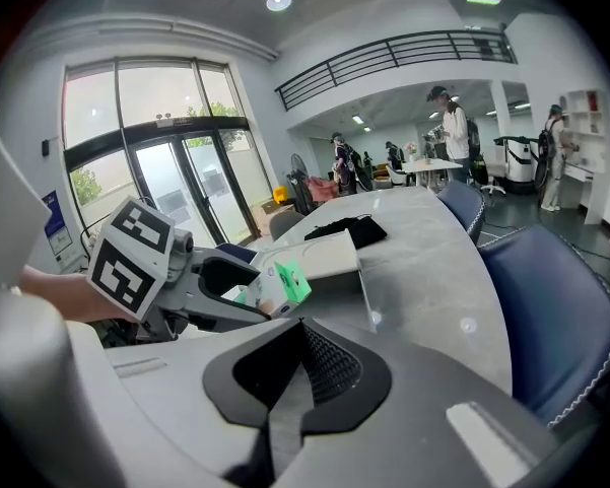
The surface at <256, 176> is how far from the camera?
324.3 centimeters

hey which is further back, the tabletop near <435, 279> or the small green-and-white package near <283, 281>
The tabletop

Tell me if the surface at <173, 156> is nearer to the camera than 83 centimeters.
No

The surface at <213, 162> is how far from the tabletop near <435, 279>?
337.6 centimeters

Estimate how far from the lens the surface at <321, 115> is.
310.9 centimeters

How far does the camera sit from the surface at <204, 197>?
234.3 centimeters

